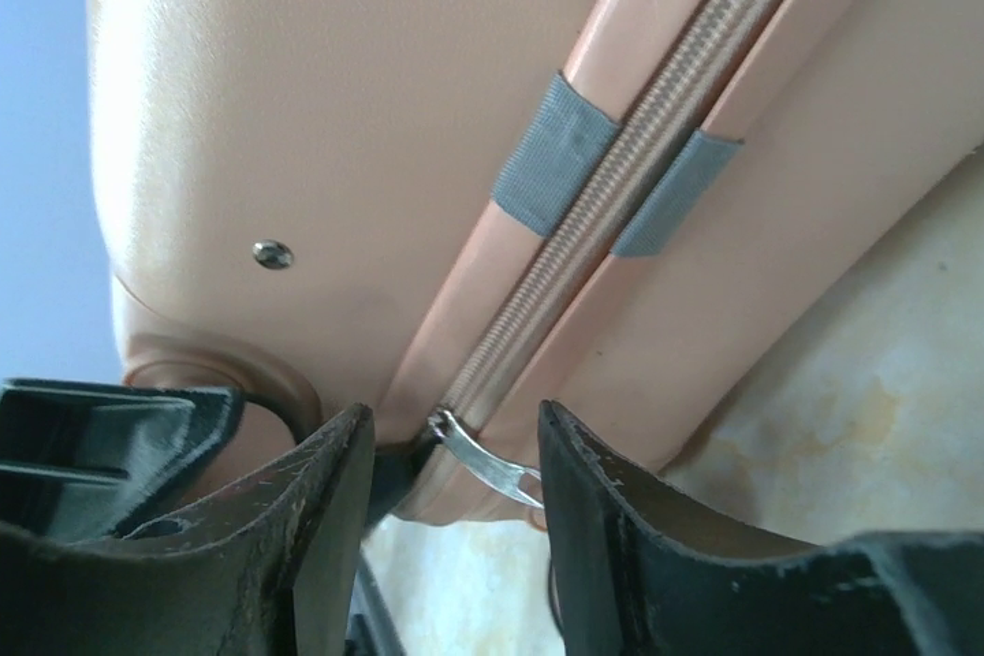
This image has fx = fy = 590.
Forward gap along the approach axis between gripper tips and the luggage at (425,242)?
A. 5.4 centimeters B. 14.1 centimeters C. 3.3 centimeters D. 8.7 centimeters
C
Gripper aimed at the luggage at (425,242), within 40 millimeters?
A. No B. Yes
B
